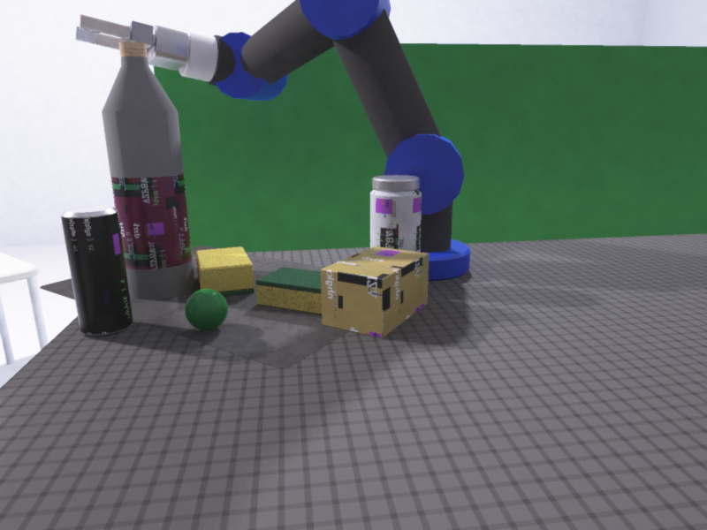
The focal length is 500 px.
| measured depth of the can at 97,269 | 20.3 inches |
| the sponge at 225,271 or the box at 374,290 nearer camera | the box |
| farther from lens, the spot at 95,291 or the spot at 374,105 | the spot at 374,105 |
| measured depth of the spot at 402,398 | 16.2 inches |
